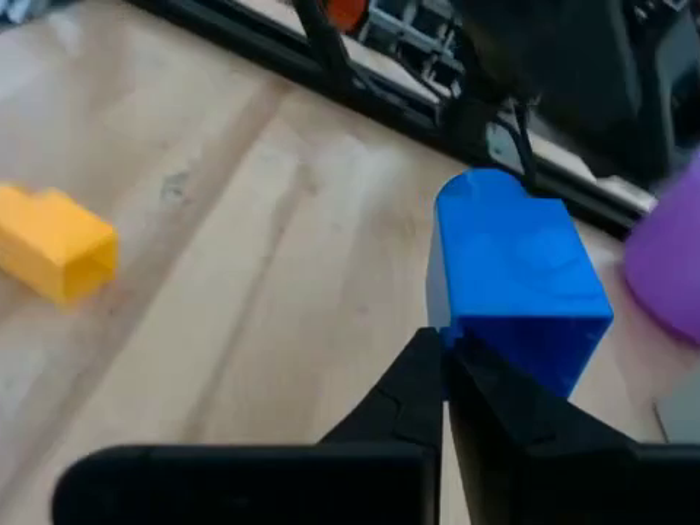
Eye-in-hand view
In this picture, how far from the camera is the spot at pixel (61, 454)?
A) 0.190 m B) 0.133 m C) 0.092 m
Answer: A
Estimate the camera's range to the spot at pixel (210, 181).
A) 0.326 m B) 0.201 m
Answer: A
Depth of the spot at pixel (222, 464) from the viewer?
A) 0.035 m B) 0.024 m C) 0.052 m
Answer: A
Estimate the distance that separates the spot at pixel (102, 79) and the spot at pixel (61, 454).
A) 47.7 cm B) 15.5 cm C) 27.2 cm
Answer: C
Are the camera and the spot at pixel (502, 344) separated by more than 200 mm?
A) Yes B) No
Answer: B
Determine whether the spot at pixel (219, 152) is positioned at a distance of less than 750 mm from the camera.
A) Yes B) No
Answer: A
